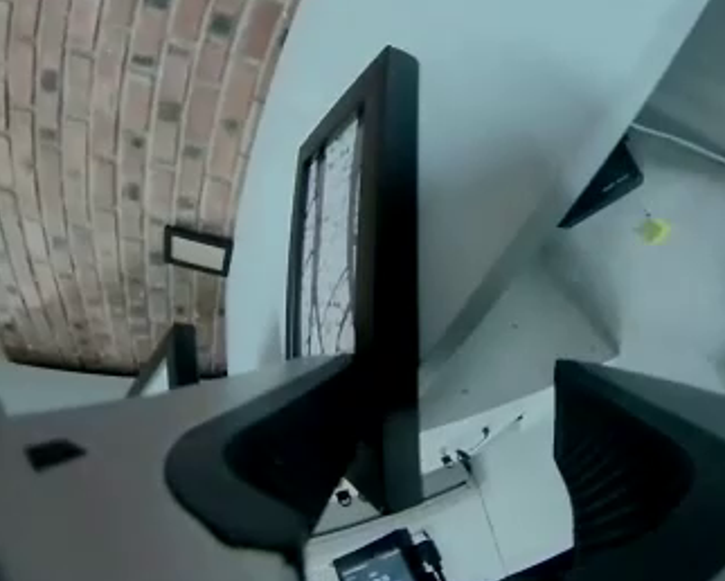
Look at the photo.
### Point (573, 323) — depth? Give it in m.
Point (573, 323) sits about 0.689 metres away.

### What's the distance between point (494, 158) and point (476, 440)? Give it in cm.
Approximately 64.9 centimetres.

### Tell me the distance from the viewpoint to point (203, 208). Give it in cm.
Approximately 73.5 centimetres.

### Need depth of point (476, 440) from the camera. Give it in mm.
The depth is 622 millimetres.

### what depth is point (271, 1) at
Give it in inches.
That's 17.8 inches.

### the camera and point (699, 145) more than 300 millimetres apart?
Yes.

